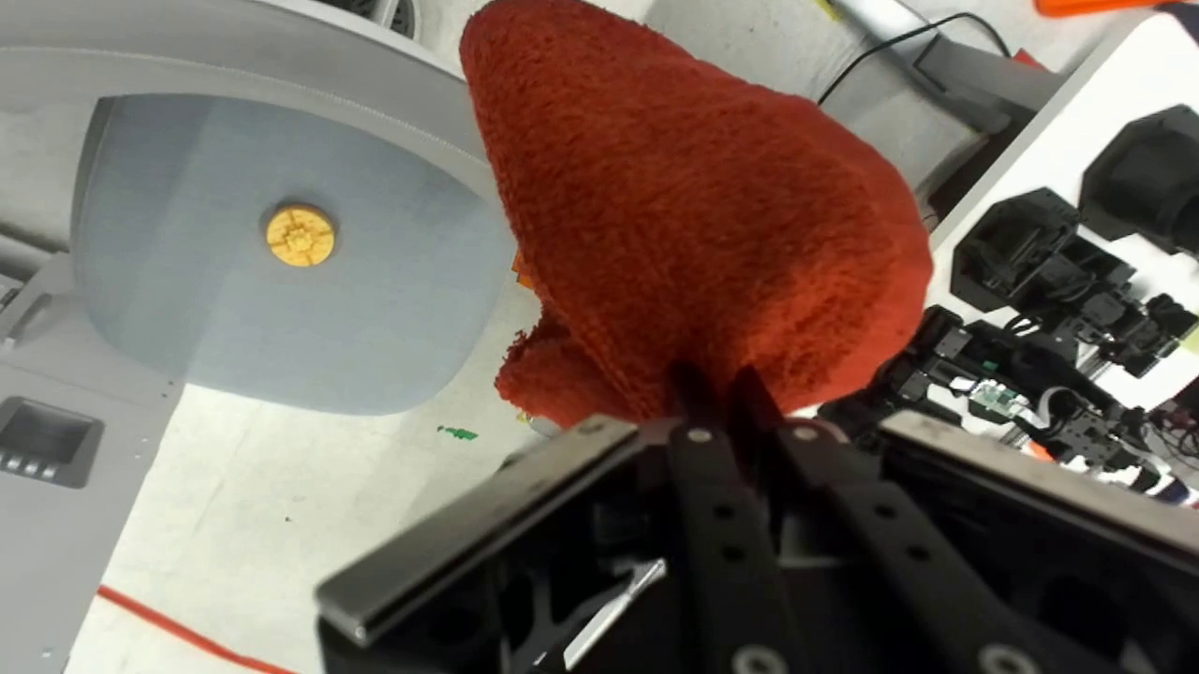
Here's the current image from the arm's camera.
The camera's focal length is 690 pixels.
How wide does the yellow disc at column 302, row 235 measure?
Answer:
About 74 mm, judging by the image.
